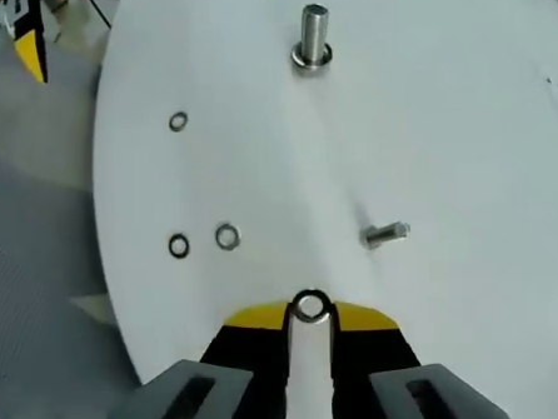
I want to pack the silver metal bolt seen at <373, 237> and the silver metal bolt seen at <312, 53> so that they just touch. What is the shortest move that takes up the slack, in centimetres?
Roughly 13.1 centimeters
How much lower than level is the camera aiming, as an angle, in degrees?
Roughly 78 deg
